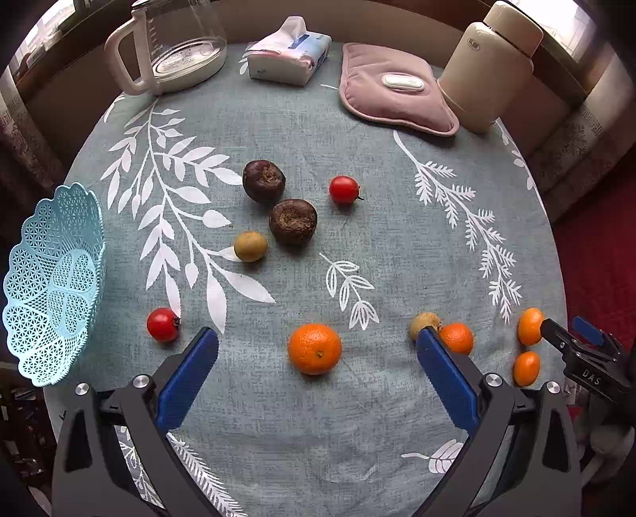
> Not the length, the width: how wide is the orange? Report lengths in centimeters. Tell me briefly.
4.0 cm or so.
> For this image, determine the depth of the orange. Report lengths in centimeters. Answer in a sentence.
I'd say 16.5 cm.
